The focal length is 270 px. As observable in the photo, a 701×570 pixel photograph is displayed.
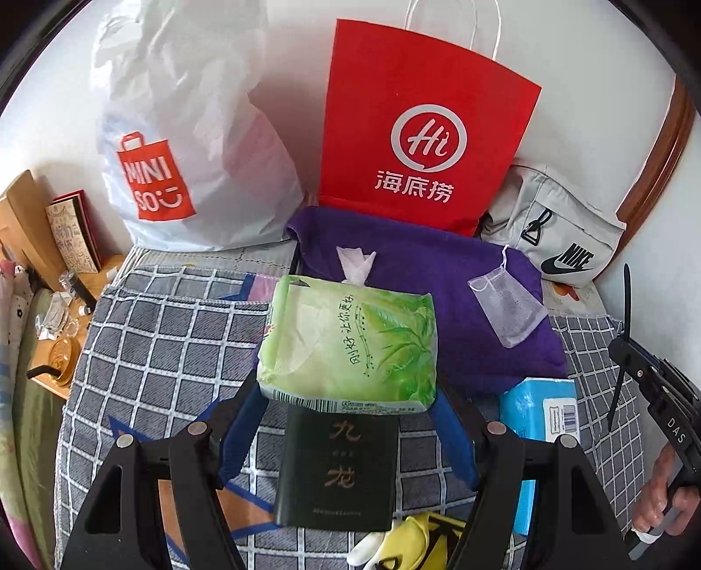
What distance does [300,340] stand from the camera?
0.101m

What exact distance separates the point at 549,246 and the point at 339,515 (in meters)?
0.438

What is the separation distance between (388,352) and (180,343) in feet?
0.768

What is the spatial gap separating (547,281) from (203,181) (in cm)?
53.8

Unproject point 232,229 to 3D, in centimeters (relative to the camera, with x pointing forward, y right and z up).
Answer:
(27.1, -12.6, 8.4)

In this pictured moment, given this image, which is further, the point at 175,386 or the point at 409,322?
the point at 175,386

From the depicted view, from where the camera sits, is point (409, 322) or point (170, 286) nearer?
point (409, 322)

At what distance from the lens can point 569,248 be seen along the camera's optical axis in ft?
1.049

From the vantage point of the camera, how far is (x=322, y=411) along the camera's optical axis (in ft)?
0.319

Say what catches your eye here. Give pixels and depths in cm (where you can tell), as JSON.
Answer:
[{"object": "green tissue pack", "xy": [350, 342], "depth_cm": 10.2}, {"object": "white Miniso plastic bag", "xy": [184, 145], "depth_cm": 16.1}, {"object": "red Haidilao paper bag", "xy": [420, 140], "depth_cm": 24.4}, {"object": "wooden side table", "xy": [47, 350]}, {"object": "light blue box", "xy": [541, 412], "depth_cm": 19.1}, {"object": "grey checked blanket", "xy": [166, 342], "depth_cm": 23.6}]

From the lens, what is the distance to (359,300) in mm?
110

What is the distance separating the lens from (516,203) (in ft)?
1.041

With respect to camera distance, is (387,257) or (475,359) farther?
(387,257)

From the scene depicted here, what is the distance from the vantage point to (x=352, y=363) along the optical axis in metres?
0.099

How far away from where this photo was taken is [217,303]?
0.270 meters

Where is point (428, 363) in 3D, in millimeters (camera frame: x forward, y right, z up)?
(104, 33, -24)

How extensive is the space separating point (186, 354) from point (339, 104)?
0.971 feet

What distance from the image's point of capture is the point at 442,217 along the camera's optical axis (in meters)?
0.330
